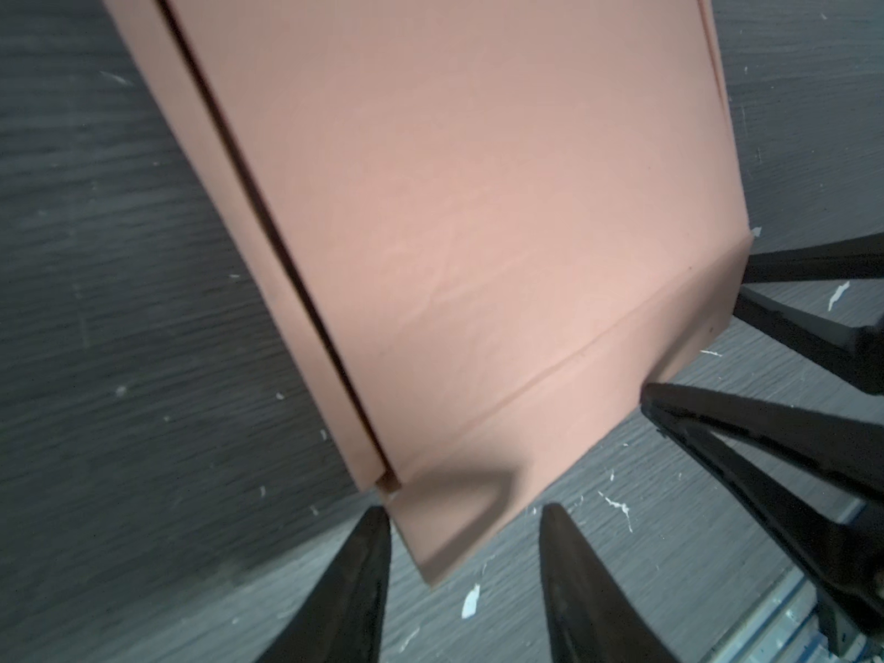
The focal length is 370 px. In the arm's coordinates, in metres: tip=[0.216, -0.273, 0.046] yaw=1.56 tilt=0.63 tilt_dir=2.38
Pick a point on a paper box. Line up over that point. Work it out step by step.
Paper box: at (468, 173)
Spot straight below the gripper: (458, 530)
Gap right in the image ≈ -0.002 m
Gap up in the image ≈ 0.081 m
Image right, in the arm's axes = (cos(yaw), sin(yaw)) = (cos(1.56), sin(1.56)) = (0.011, 1.000)
Image up, in the arm's axes = (-sin(yaw), cos(yaw)) = (-1.000, 0.011)
Move = gap right × image right + gap up × image up = -0.002 × (0.011, 1.000) + 0.081 × (-1.000, 0.011) = (-0.081, -0.001) m
Goal = tip + move = (0.216, -0.273) + (-0.081, -0.001) = (0.135, -0.274) m
Length of the move = √((-0.081)² + (-0.001)²) = 0.081 m
Lined up before the move (within 0.02 m)? 0.081 ≥ 0.02, so no
